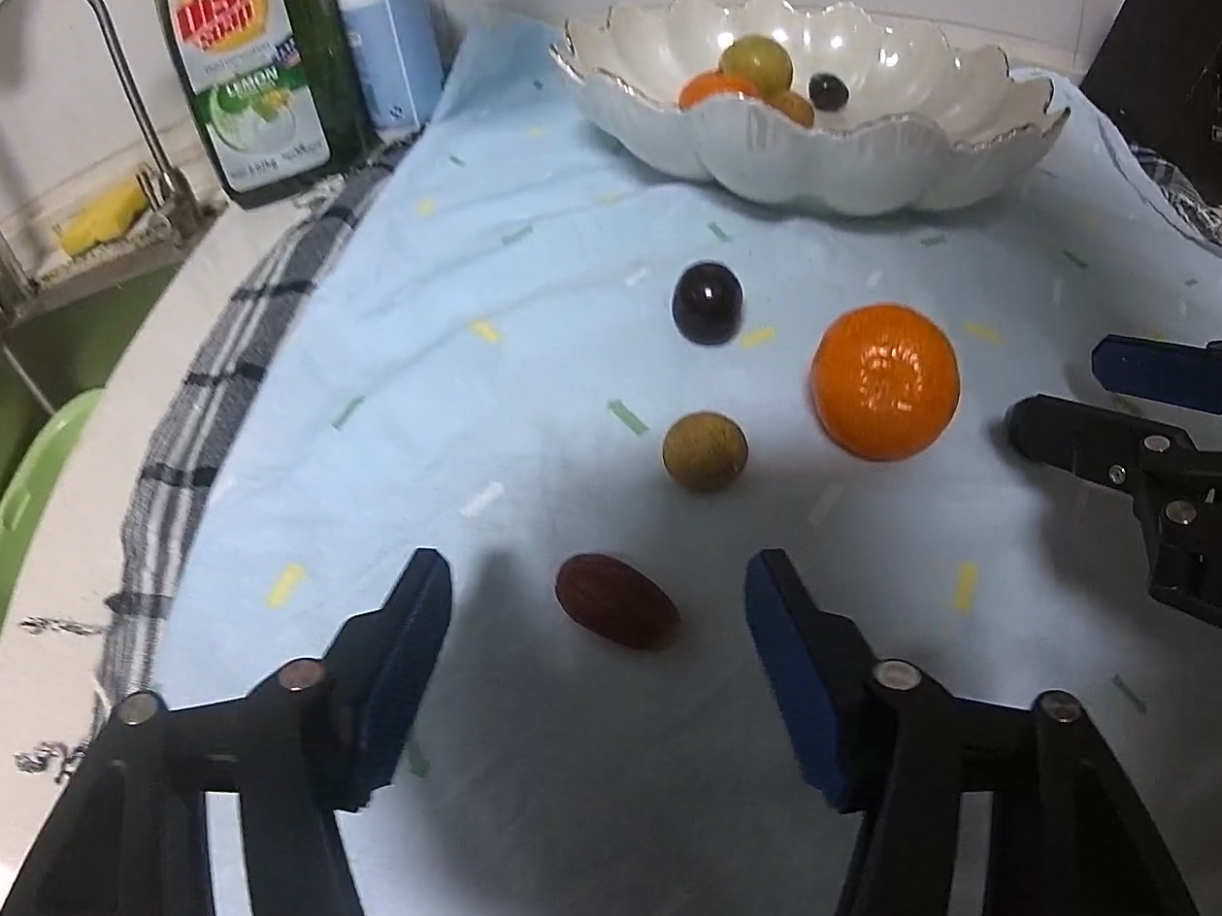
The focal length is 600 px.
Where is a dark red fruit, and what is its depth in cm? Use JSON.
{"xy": [617, 604], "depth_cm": 13.2}
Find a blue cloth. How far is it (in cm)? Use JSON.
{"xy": [509, 815], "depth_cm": 10.8}
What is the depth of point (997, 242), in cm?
23.4
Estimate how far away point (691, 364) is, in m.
0.20
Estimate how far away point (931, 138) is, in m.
0.18
